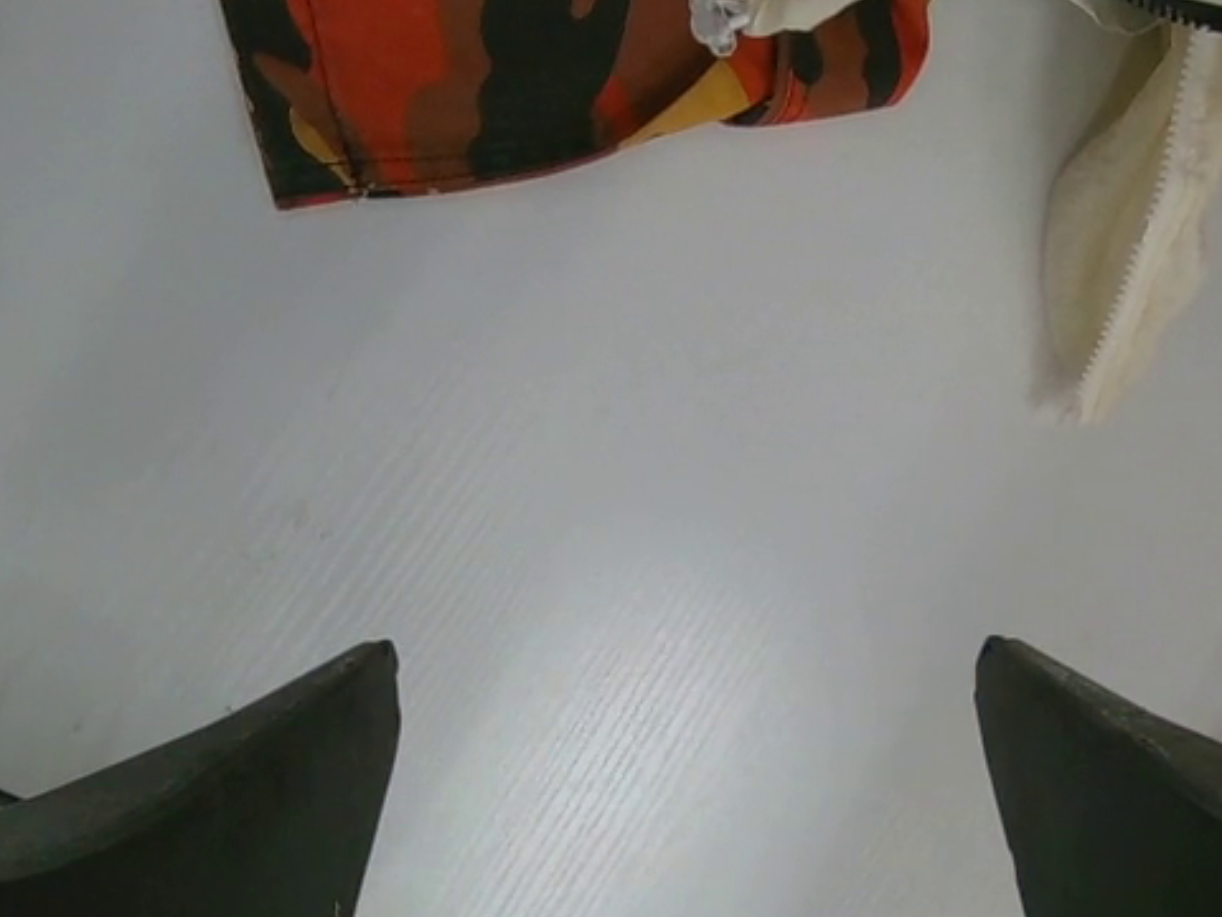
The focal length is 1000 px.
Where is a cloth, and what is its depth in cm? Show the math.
Pixel: (410, 62)
Edges: (240, 71), (918, 71)
Size in the image = 918 - 240 = 678 px
Actual size ≈ 20.9 cm
Depth = focal length · actual size / size in the image = 1000 · 20.9 / 678 = 30.8 cm
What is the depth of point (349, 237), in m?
0.29
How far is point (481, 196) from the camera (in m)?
0.30
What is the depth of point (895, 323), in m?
0.35
